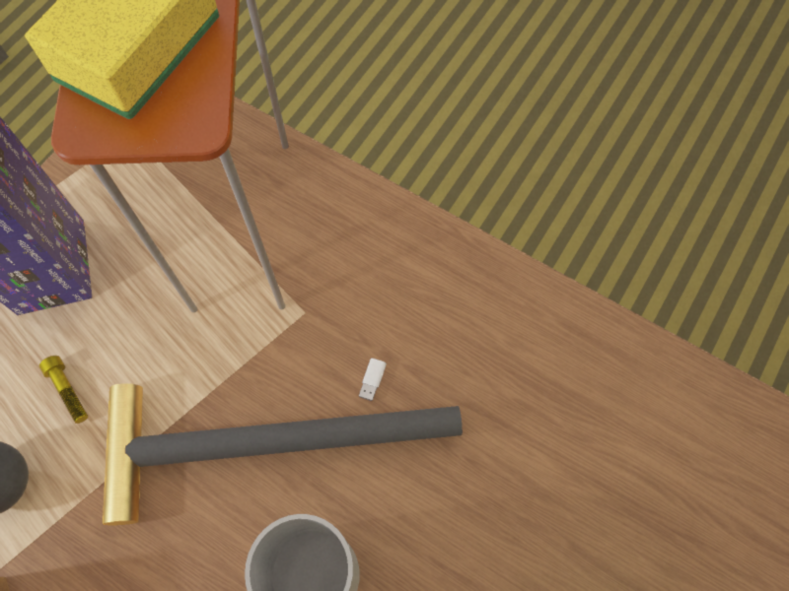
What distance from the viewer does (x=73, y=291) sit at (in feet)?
2.14

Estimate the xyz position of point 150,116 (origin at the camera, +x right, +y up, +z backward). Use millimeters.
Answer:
(-137, 100, -417)

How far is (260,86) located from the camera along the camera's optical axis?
1891 millimetres

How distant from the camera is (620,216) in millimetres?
1746

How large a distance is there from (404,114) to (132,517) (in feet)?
4.72

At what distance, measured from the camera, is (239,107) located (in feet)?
2.48

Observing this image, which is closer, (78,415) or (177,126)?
(177,126)

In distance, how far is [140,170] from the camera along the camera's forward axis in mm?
727

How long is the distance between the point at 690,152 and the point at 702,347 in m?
0.50

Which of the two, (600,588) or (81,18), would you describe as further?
(600,588)

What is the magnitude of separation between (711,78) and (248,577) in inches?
72.19

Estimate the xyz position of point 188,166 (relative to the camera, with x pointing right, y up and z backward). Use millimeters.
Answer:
(-201, 126, -729)

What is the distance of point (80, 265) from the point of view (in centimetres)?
66.1

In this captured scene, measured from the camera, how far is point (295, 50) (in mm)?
1935

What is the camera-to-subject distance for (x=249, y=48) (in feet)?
6.36

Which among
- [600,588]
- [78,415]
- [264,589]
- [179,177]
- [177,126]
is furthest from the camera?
[179,177]

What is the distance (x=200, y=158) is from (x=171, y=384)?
292 mm
